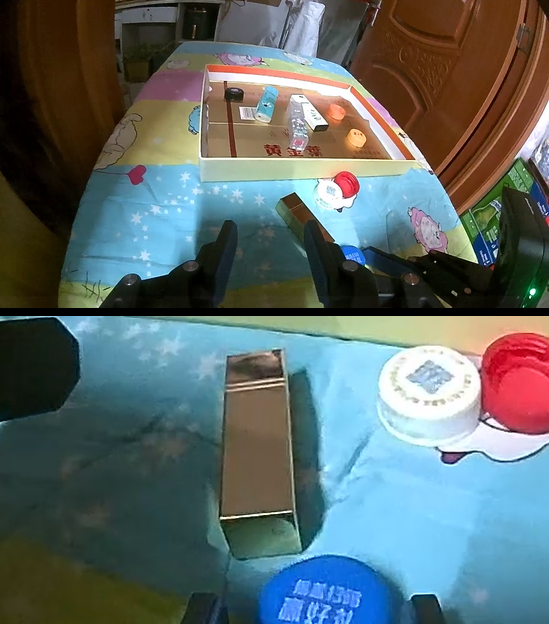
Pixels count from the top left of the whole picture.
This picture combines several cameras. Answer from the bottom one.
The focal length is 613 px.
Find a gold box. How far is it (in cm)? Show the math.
Location: (260, 454)
Edge pixels: (220, 457), (292, 452)
Size in pixels = sqrt((292 - 220)^2 + (457 - 452)^2) = 72 px
Physical size: about 1.8 cm
Depth = focal length * physical size / size in pixels = 613 * 1.8 / 72 = 15.3 cm
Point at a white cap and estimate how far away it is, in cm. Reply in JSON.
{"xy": [426, 392], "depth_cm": 16.7}
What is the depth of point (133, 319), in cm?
22.3
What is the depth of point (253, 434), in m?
0.16
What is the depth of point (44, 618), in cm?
14.3
